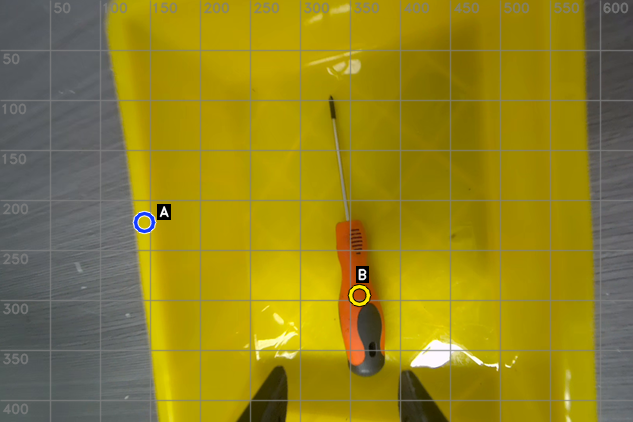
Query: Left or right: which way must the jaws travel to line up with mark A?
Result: left
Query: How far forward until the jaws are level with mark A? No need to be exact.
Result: about 4 cm
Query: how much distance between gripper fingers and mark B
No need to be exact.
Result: about 5 cm
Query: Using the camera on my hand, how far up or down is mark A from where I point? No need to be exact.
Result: 4 cm up
